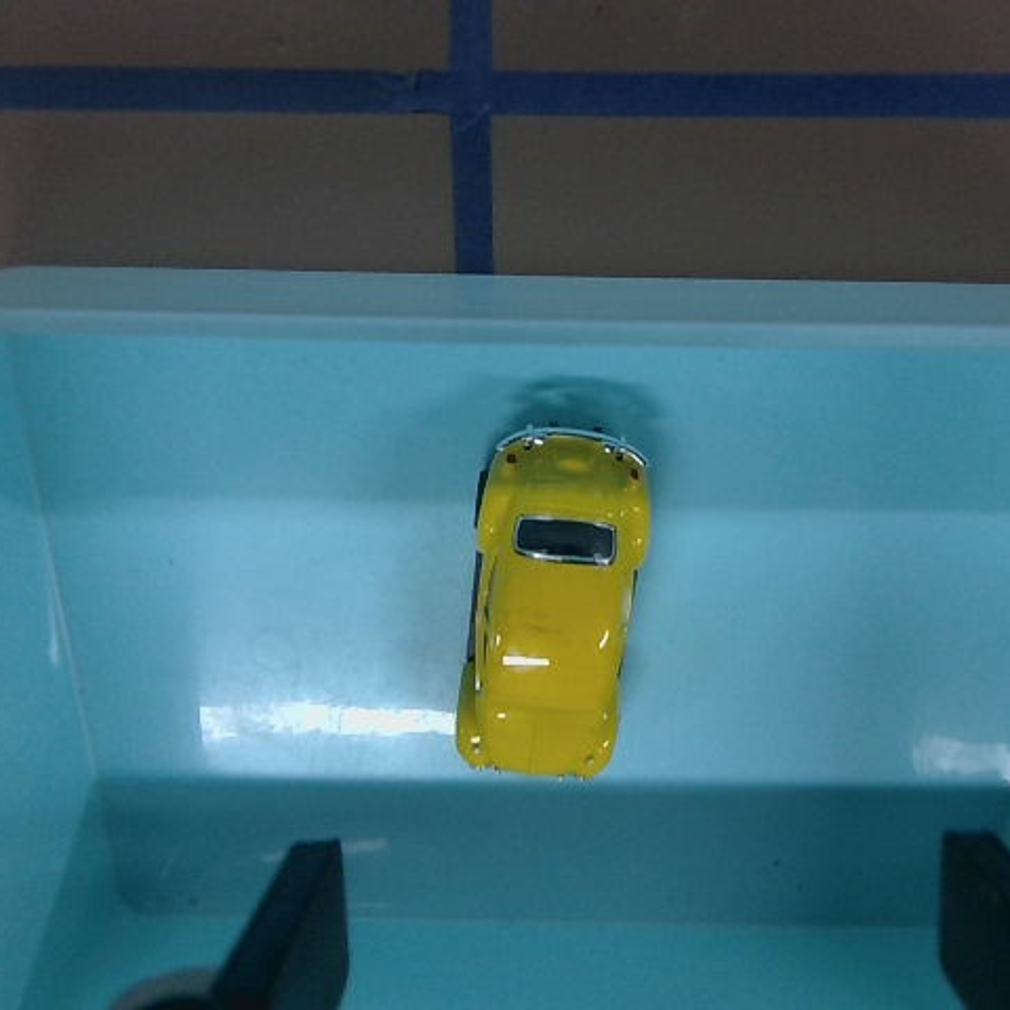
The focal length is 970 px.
Prompt: The car at 562,495: how long? Give it in centimetres. Digits only.
Response: 10.1

Prompt: How wide does the car at 562,495 measure? Give it in centimetres. Digits only.
Response: 4.4

